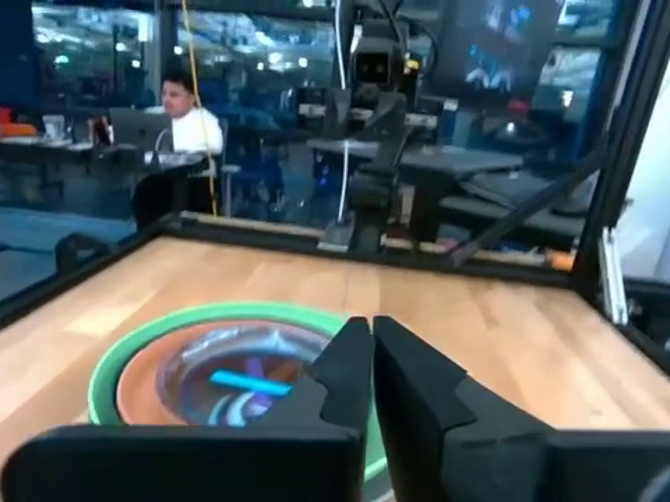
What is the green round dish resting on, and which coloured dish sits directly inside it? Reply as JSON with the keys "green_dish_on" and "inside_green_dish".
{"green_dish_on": "wooden tabletop", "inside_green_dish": "pinkish-orange dish"}

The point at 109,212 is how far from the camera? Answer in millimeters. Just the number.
3586

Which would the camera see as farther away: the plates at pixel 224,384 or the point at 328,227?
point at 328,227

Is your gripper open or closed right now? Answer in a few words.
It looks closed.

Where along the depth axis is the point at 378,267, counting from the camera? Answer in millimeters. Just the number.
748

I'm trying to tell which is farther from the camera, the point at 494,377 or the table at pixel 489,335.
table at pixel 489,335

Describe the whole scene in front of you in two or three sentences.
A light wooden tabletop with a dark frame holds a stack of round dishes, with a green one on the outside, a pinkish-orange one within it and a clear one on top. Behind the table, a person in a white top sits at a desk with a laptop. Large windows, cables and other equipment fill the background.

